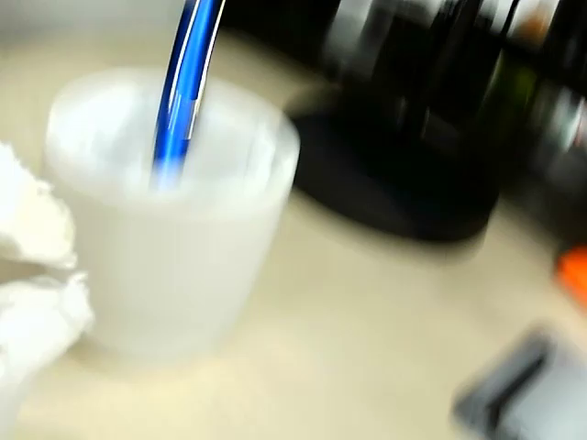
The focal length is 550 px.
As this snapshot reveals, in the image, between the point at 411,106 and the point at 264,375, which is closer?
the point at 264,375

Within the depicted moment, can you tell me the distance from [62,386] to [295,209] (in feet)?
0.526

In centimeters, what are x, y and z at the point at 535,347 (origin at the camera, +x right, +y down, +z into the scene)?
(10.5, 5.6, 24.2)

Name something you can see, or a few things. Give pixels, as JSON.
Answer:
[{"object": "pen", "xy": [185, 83]}, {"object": "pale mug", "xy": [173, 210]}]

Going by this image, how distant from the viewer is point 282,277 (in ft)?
0.772

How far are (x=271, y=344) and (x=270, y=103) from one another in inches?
9.24

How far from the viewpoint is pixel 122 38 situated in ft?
1.402

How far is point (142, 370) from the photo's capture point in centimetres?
17.0

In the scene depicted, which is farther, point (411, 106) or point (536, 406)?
point (411, 106)

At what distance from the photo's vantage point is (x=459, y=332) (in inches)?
9.36

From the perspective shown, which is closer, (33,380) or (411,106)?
(33,380)

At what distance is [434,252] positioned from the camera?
0.285 m

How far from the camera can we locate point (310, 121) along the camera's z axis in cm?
35.0

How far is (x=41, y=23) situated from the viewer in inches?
15.64

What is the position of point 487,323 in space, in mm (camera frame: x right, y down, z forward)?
(81, 43, 249)

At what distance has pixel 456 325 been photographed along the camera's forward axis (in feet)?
0.790

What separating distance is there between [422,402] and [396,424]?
0.017 metres

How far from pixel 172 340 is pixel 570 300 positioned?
0.755ft
